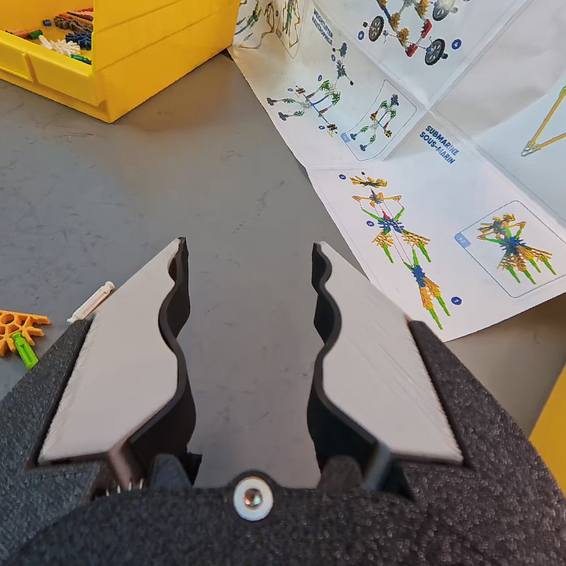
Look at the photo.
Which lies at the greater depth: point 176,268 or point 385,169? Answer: Of point 176,268 and point 385,169, the one with the larger depth is point 385,169.
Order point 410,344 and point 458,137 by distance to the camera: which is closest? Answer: Looking at point 410,344 and point 458,137, the camera sits closer to point 410,344.
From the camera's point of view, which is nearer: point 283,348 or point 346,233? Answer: Between point 283,348 and point 346,233, the one more in the foreground is point 283,348.
